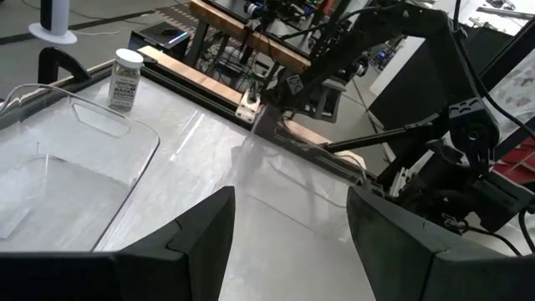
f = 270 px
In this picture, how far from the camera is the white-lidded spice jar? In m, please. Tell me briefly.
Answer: From where the picture was taken, the white-lidded spice jar is about 0.477 m away.
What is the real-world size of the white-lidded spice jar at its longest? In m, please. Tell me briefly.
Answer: Tip to tip, the white-lidded spice jar measures about 0.115 m.
